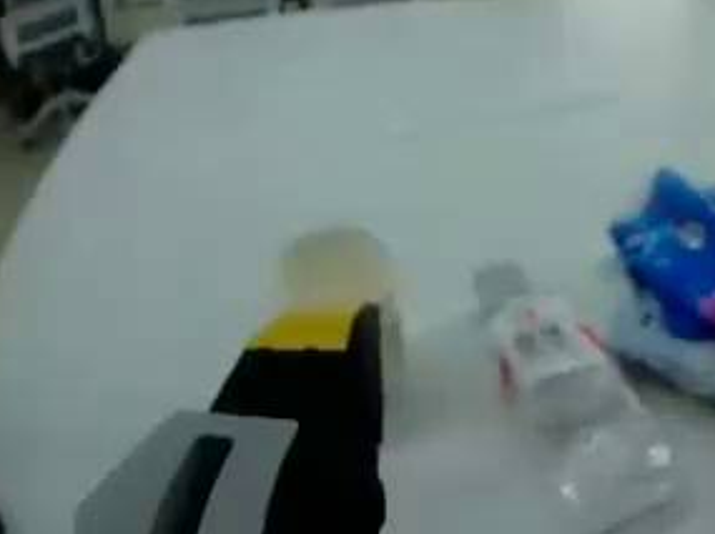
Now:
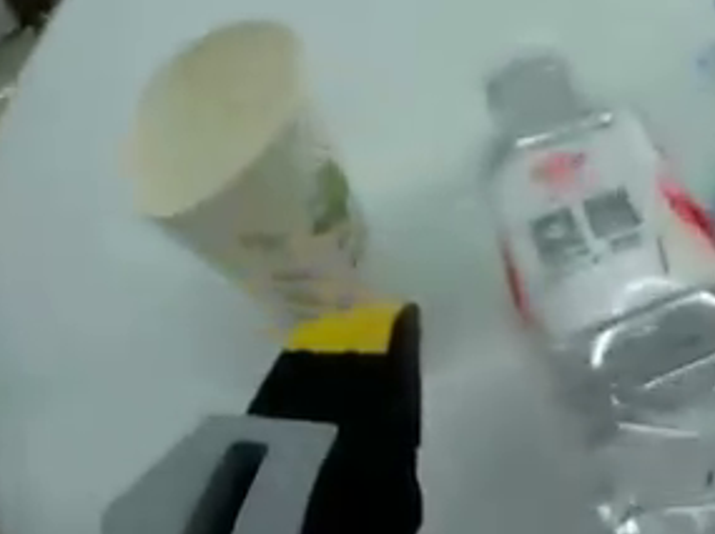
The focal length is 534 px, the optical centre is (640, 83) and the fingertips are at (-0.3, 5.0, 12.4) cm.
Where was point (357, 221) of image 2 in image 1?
[398, 343]
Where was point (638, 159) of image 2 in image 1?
[563, 312]
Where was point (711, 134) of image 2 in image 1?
[604, 304]
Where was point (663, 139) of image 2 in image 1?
[576, 304]
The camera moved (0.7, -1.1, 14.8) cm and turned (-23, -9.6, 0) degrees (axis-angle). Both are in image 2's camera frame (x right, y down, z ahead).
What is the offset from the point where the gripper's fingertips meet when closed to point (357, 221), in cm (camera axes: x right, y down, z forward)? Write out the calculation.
Same point in image 1: (398, 343)
Lens distortion: too large to triangulate
Depth ~ 14.9 cm
Right of the camera ~ -9.0 cm
Down from the camera ~ 4.4 cm
Offset = (right, down, depth) - fingertips = (-9.0, 4.4, 14.9) - (-0.3, 5.0, 12.4) = (-8.7, -0.6, 2.5) cm
Is that point where the fingertips would close? no
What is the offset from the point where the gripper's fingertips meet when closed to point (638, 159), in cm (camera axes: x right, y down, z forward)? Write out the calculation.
Same point in image 1: (563, 312)
Lens distortion: too large to triangulate
Depth ~ 13.1 cm
Right of the camera = (x - centre x) * depth / focal length = (638 - 640) * 13.1 / 534 = 0.0 cm
Down from the camera = (y - centre y) * depth / focal length = (159 - 83) * 13.1 / 534 = 1.9 cm
Offset = (right, down, depth) - fingertips = (0.0, 1.9, 13.1) - (-0.3, 5.0, 12.4) = (0.3, -3.1, 0.7) cm
Is that point where the fingertips would close? no
